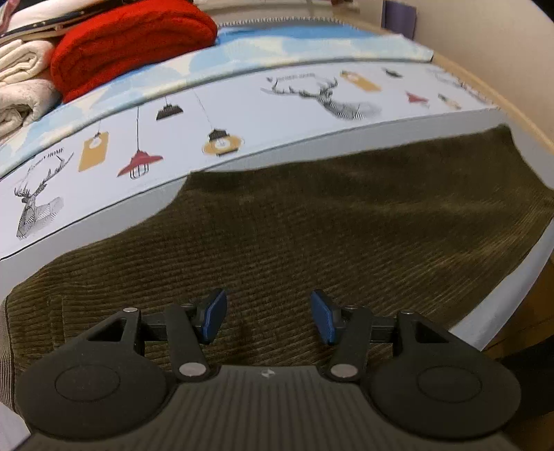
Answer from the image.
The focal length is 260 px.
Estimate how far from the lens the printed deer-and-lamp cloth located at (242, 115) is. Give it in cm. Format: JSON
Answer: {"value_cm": 42}
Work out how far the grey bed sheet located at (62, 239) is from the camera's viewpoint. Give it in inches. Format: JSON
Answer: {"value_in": 11}
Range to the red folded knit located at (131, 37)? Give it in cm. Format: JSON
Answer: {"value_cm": 52}
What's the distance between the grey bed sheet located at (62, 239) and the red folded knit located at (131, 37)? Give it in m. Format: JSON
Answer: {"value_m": 0.65}
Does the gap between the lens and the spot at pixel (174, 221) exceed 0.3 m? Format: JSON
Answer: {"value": false}
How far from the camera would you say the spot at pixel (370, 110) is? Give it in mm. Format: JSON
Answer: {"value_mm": 430}
